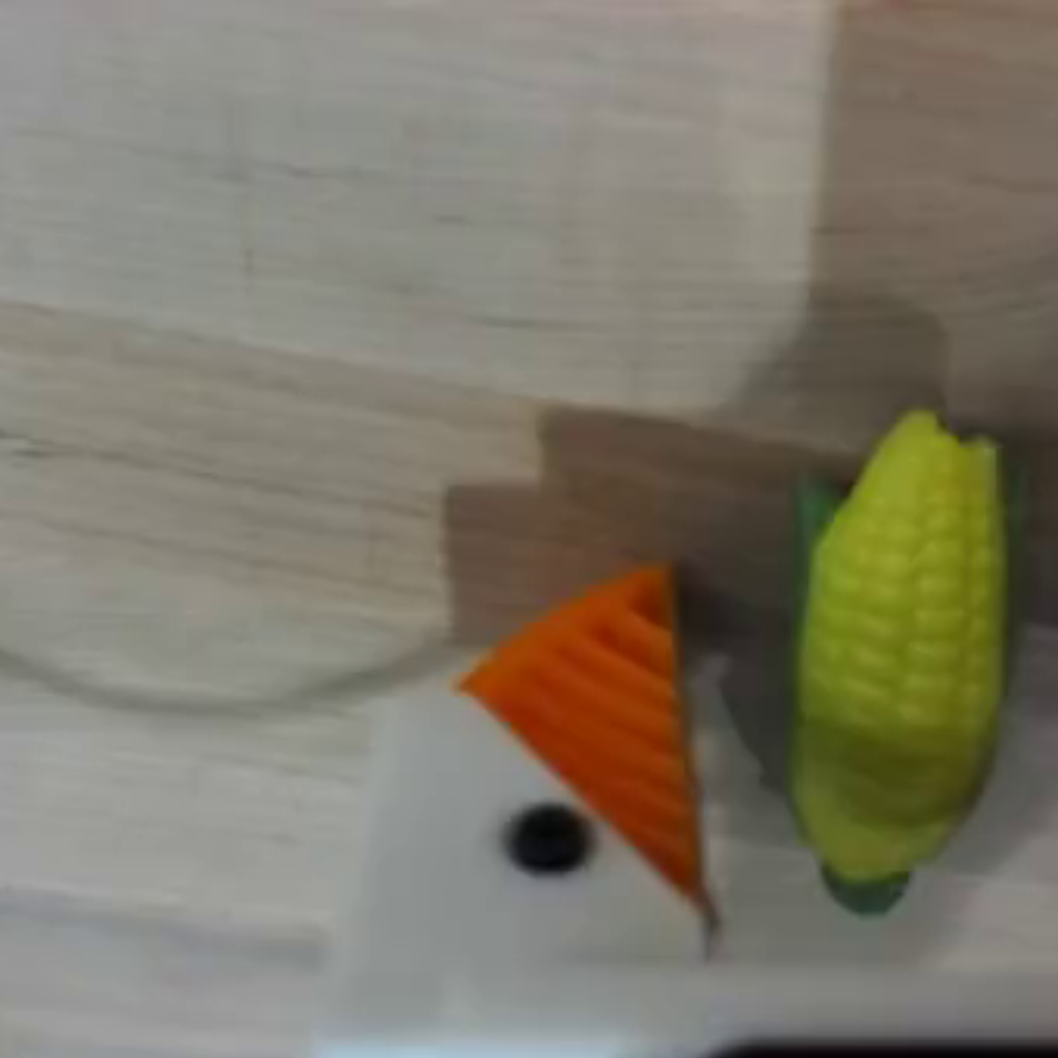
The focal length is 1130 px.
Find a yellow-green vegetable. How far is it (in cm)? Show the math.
Pixel: (903, 592)
Endpoints: (797, 654), (1002, 665)
Size in pixels = √((1002 - 797)² + (665 - 654)²) = 205 px
True size ≈ 3.1 cm
Distance from the camera = focal length × true size / size in pixels = 1130 × 3.1 / 205 = 17.1 cm
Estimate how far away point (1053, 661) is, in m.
0.206
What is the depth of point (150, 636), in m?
0.206
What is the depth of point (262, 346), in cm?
17.4
